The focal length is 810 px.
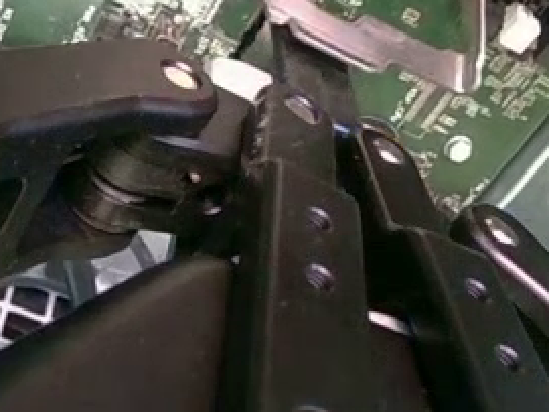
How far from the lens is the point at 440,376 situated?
0.088m

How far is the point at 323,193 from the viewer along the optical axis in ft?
0.327

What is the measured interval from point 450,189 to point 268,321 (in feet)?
0.565

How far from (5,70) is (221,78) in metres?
0.049

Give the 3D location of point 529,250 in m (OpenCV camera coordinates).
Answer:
(0.037, 0.006, 0.122)

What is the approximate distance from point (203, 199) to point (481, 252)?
3.9 cm

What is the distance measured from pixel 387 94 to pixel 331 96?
7.8 centimetres

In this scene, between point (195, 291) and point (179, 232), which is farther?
point (179, 232)

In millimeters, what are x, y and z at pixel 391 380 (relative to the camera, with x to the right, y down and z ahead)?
(12, 18, 87)

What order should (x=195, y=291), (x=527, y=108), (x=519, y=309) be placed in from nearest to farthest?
1. (x=195, y=291)
2. (x=519, y=309)
3. (x=527, y=108)

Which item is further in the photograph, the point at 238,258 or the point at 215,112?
the point at 215,112

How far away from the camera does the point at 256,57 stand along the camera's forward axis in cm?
15.5

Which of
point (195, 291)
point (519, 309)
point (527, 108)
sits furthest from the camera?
point (527, 108)

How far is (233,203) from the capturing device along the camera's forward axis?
102 millimetres

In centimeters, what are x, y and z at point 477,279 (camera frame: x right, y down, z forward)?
(2.4, 0.9, 10.0)

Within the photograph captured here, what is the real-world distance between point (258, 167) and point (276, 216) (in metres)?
0.016

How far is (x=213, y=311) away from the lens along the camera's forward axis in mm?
82

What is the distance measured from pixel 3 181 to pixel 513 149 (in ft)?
0.552

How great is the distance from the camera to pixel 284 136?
4.62 inches

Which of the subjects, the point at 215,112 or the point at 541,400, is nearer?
the point at 541,400

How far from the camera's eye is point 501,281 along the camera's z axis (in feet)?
0.339

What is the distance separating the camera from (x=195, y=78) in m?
0.121

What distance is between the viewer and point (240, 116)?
126mm
